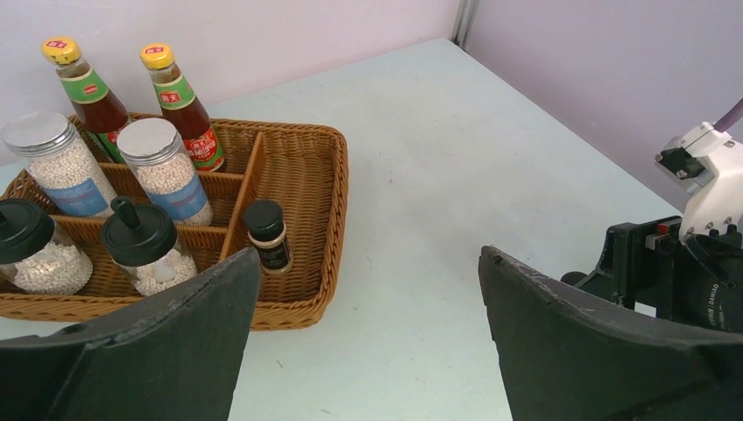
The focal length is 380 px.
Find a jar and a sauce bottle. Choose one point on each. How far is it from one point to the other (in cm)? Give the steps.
Jar: at (42, 138), depth ≈ 37.2 cm
Sauce bottle: at (96, 104), depth ≈ 44.7 cm
Gap in the image plane ≈ 5.5 cm
Depth gap = 44.7 - 37.2 = 7.5 cm
Distance = √(gap in the image plane² + depth gap²) = √(5.5² + 7.5²) = 9.3 cm
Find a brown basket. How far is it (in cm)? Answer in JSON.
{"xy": [293, 170], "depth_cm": 57.2}
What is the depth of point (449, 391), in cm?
40.5
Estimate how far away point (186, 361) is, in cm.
9.0
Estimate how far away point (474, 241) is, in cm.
52.7
